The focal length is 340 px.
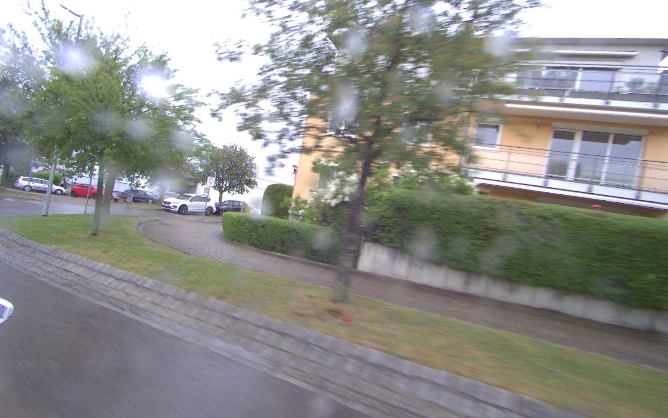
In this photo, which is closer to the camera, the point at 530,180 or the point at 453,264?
the point at 453,264

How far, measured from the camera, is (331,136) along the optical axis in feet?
17.0

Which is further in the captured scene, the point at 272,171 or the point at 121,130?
the point at 121,130

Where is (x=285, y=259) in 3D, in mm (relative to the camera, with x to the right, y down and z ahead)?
(-1542, 1215, 10624)

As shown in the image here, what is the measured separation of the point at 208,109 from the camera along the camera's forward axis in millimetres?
5269

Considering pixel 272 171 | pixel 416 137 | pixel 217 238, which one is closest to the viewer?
pixel 416 137

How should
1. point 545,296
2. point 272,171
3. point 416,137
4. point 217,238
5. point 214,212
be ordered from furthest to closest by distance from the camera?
point 214,212
point 217,238
point 545,296
point 272,171
point 416,137

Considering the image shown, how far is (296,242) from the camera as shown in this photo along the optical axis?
35.6ft

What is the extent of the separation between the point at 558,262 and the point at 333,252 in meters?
5.62

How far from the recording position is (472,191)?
8815 millimetres

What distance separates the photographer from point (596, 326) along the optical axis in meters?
7.09

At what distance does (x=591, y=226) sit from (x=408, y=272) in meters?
4.18

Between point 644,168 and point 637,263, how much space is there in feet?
20.8

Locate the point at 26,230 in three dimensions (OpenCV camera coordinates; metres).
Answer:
(-7.91, 0.29, 8.80)

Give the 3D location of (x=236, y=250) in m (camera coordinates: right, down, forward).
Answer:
(-3.24, 1.02, 11.17)

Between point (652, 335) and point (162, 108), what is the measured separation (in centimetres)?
1213

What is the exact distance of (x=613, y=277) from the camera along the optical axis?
273 inches

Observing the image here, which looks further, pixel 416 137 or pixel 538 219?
pixel 538 219

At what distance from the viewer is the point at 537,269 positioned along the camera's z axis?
7527 mm

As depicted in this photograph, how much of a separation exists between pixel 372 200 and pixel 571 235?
5169 millimetres

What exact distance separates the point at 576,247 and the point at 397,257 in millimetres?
4076

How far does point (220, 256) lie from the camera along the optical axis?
9.77 metres

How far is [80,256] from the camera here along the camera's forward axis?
21.5 ft
